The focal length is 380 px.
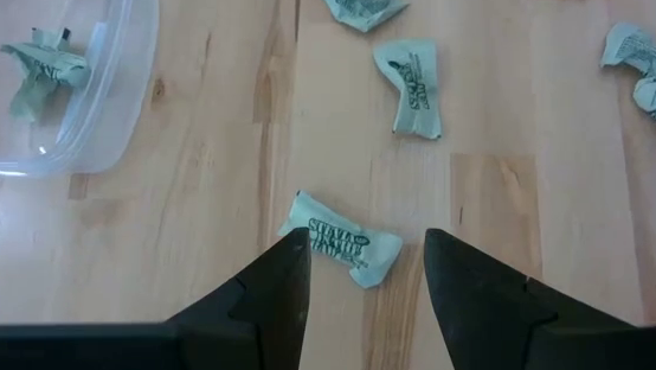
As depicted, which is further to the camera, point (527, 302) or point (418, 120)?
point (418, 120)

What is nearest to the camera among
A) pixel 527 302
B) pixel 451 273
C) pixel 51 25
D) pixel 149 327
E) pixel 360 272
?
pixel 149 327

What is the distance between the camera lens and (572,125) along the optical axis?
19.7 cm

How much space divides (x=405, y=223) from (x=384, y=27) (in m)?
0.12

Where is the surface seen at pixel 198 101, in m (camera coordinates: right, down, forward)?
(-0.078, -0.050, 0.232)

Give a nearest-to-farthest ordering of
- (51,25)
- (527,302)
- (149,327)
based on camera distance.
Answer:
(149,327) → (527,302) → (51,25)

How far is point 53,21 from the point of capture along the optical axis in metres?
0.26

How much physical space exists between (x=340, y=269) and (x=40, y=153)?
0.655 feet

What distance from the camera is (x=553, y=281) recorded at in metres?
0.18

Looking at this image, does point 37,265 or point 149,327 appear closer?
point 149,327

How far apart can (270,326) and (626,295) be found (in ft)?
0.63

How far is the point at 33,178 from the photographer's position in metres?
0.24

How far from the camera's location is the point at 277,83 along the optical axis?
0.742ft

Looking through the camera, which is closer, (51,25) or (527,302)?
(527,302)

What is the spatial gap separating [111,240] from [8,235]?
7.0cm

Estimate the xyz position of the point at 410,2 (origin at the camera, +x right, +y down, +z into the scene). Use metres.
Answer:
(0.049, -0.108, 0.224)

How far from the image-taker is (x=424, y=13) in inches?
8.72

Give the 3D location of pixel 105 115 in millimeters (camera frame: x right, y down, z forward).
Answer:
(-134, -42, 232)

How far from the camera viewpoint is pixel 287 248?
0.299 ft

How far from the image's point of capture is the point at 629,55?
193 mm

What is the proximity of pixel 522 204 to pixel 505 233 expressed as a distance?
17 millimetres

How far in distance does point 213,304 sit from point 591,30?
241 mm

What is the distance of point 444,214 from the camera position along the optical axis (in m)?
0.20
